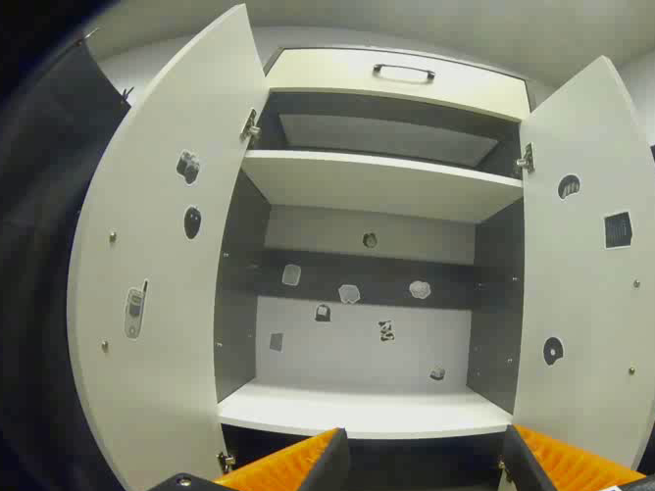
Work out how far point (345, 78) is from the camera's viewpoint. 0.500 m from the camera.
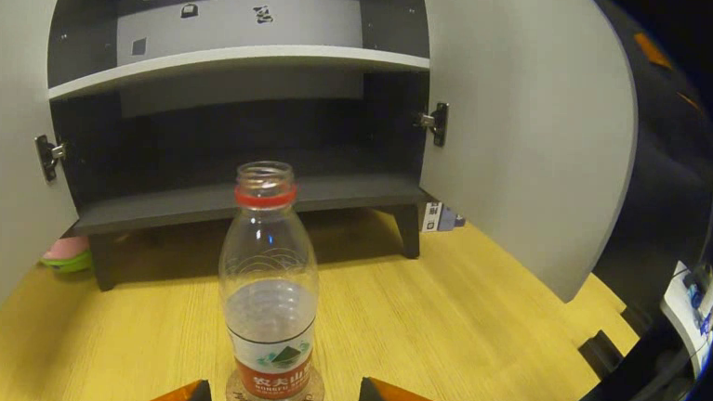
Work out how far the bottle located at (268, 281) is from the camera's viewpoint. 0.138 m from the camera.
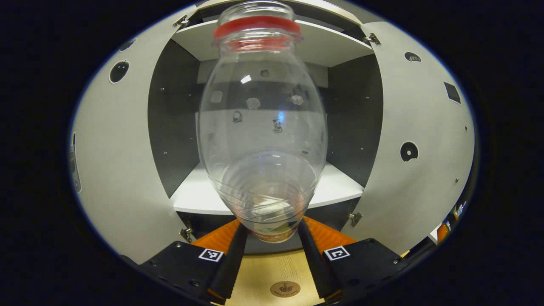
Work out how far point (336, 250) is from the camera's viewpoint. 0.063 m from the camera.
